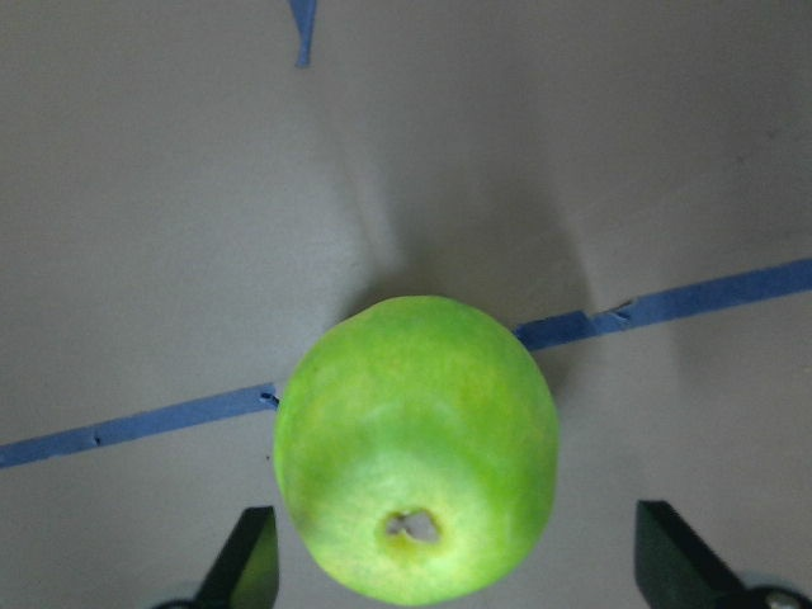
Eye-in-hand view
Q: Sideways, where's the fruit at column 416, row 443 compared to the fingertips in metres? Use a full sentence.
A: Relative to the jaws, the side-to-side position of the fruit at column 416, row 443 is 0.010 m to the left.
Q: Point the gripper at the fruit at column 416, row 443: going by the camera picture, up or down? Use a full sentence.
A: In the gripper's camera frame, the direction toward the fruit at column 416, row 443 is up.
